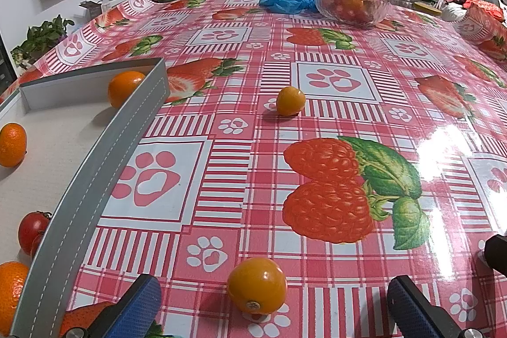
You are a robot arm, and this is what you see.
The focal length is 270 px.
- How much jaw opening does the orange kumquat at pixel x=256, y=285 require?
- 2.2 centimeters.
- What distance separates the grey tray at pixel x=93, y=180 from the orange kumquat at pixel x=256, y=285?
- 10.4 centimeters.
- How much distance separates the camera from the orange kumquat at pixel x=256, y=285?
- 9.5 centimeters.
